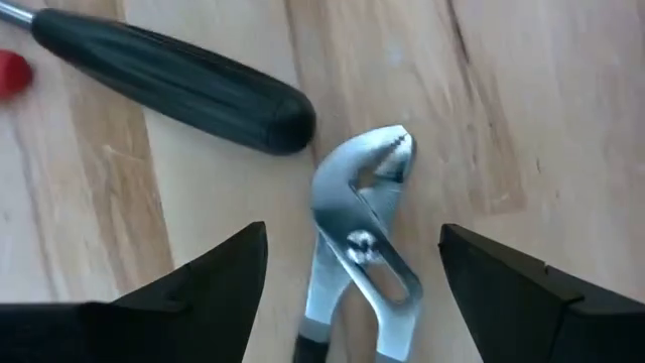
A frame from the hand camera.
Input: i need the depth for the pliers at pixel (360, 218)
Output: Close to 131 mm.
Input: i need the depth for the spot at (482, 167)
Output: Close to 133 mm.
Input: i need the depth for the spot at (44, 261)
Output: Close to 144 mm.
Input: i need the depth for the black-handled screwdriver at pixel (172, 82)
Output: Close to 118 mm.
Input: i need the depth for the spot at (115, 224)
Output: Close to 142 mm.
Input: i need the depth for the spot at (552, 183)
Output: Close to 132 mm.
